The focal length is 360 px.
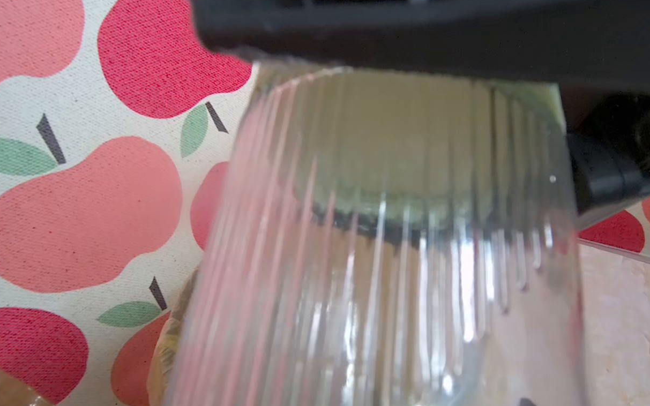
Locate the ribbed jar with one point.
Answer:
[365,311]

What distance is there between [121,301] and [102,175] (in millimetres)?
141

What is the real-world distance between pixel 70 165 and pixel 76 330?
17.0 cm

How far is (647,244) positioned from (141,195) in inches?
30.04

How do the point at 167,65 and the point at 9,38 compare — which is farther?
the point at 167,65

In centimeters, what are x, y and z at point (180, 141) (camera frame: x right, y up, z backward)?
(-17.5, 7.1, -47.8)

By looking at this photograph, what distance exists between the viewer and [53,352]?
1.372ft

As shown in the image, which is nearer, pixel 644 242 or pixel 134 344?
pixel 134 344

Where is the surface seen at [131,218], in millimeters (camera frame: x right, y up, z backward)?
(-221, -17, -453)

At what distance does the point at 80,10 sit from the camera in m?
0.391

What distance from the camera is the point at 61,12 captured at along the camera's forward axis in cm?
38.2

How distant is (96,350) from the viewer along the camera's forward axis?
17.62 inches

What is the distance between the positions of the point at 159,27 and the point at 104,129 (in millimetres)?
125

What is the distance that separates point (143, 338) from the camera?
1.594 feet

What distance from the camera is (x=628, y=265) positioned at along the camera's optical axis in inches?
19.48

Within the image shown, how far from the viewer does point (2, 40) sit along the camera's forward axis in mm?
359

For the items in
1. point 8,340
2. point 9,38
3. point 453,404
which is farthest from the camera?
point 8,340

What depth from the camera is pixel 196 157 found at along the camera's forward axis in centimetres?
49.4
